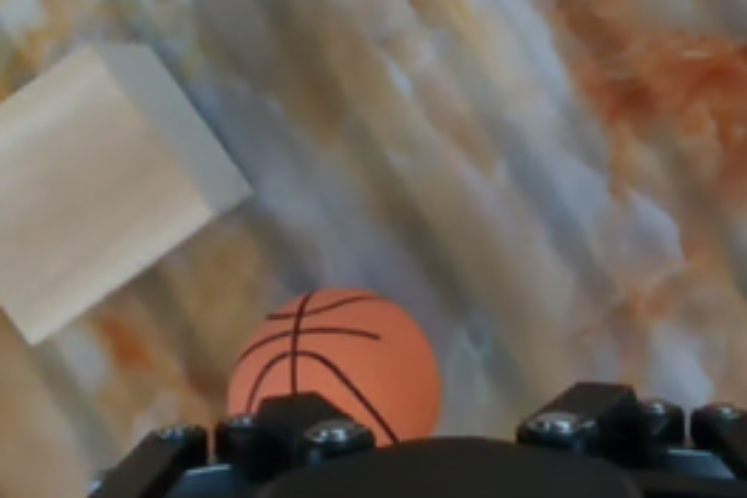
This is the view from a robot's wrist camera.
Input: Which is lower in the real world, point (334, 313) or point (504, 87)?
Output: Point (504, 87).
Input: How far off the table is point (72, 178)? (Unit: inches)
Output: 2.4 inches.
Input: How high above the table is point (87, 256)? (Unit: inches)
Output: 2.4 inches.
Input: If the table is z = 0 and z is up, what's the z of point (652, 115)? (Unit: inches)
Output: 0.0 inches.
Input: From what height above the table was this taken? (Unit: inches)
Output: 15.8 inches.
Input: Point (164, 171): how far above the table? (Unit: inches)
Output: 2.5 inches.
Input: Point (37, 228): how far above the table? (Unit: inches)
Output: 2.4 inches.
